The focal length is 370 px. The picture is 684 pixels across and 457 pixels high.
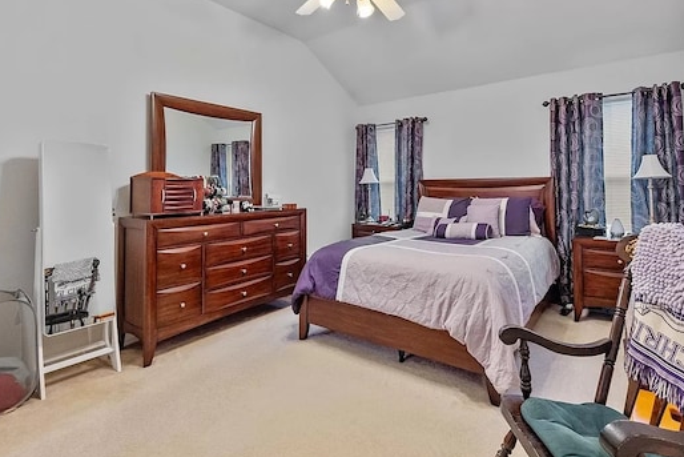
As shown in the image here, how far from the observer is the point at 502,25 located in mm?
3478

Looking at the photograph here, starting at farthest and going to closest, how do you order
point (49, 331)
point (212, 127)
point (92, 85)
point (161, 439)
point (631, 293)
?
point (212, 127) → point (92, 85) → point (49, 331) → point (161, 439) → point (631, 293)

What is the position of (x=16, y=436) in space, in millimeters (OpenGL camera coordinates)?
(-1609, -1035, -1999)

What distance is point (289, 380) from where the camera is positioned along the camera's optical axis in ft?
7.94

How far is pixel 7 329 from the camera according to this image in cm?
260

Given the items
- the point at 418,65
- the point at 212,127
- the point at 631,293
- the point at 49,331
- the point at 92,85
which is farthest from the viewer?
the point at 418,65

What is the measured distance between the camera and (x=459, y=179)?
4.47 m

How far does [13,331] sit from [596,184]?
4.88m

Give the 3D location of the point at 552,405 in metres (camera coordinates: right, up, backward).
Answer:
(0.72, -0.60, -1.21)

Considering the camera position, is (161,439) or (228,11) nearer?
(161,439)

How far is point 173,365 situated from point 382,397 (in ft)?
4.97

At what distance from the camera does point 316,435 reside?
1868 millimetres

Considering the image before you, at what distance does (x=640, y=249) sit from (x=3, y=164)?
3540 mm

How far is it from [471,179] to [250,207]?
8.38 feet

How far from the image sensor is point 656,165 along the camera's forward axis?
9.79 ft

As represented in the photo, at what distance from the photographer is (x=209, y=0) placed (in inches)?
140

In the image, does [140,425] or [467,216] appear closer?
[140,425]

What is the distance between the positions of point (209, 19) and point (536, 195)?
12.1 feet

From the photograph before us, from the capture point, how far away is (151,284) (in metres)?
2.72

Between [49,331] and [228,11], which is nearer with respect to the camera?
[49,331]

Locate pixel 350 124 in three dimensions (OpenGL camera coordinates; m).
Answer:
(0.15, 1.51, -5.38)

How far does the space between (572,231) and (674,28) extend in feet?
6.29

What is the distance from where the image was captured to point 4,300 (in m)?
2.54
